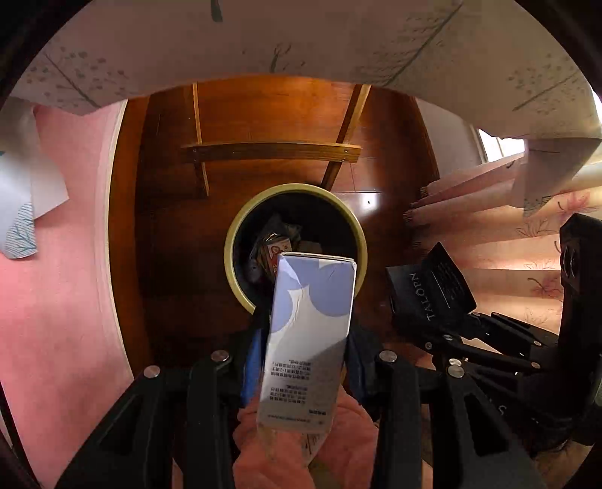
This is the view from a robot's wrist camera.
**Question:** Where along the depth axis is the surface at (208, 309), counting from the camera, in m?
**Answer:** 0.557 metres

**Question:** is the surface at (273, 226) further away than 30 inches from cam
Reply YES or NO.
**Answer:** NO

